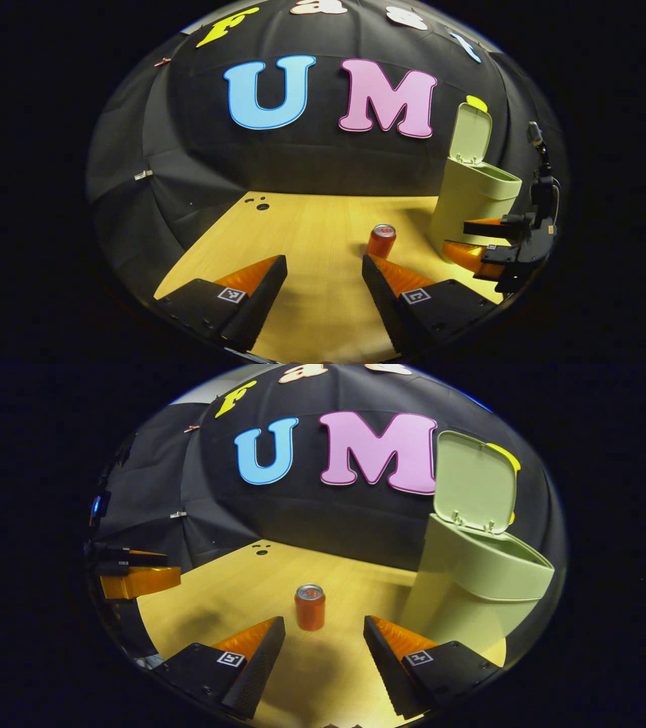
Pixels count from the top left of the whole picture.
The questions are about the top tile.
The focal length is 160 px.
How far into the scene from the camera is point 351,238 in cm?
46.1

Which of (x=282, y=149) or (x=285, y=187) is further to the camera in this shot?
(x=285, y=187)

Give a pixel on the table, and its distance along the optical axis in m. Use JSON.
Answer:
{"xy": [312, 227], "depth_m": 0.508}

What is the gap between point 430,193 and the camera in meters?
0.65

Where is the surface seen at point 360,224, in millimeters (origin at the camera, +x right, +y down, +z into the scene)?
(123, 147, 527)

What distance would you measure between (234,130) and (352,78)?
1.548 ft

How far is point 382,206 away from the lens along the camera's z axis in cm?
63.5

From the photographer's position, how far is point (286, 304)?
247 mm

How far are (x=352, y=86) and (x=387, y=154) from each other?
30.1 cm

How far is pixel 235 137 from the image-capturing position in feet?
1.72

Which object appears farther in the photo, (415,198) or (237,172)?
(415,198)

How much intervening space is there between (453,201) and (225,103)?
806 mm

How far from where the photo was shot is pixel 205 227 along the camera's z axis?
1.929 feet

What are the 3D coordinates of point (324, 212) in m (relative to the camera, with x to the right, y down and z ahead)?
(0.001, 0.111, 0.590)

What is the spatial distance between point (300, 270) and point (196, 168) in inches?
25.14

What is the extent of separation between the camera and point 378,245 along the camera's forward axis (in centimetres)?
32.7

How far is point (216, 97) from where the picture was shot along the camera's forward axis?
0.42m

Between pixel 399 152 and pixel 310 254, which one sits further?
pixel 399 152
